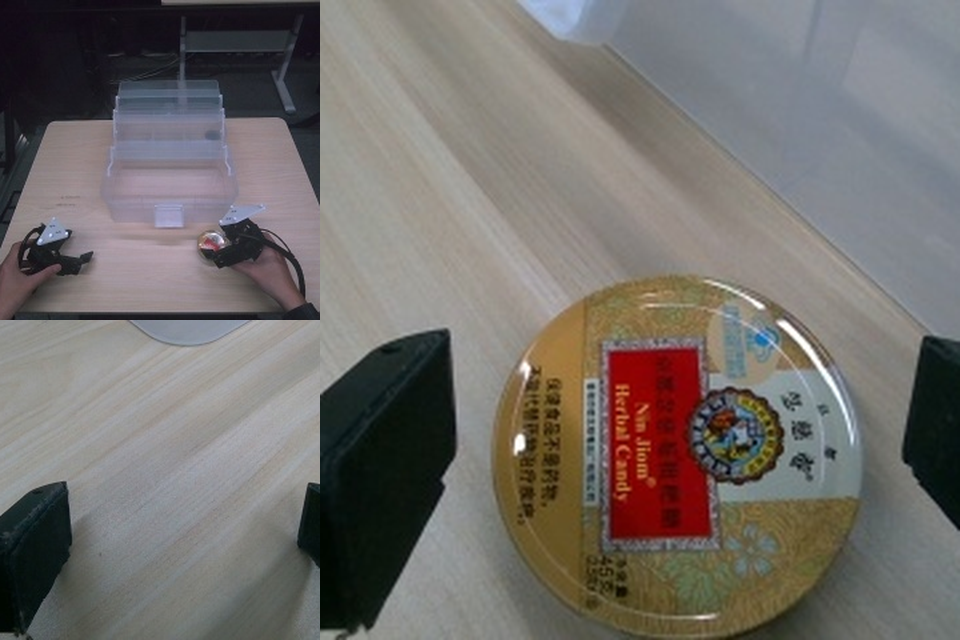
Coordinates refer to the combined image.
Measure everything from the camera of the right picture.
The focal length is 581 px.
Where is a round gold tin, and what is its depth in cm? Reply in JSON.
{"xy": [678, 444], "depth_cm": 11.0}
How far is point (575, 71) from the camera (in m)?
0.184
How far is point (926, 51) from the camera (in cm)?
17.7
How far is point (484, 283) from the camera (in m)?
0.154
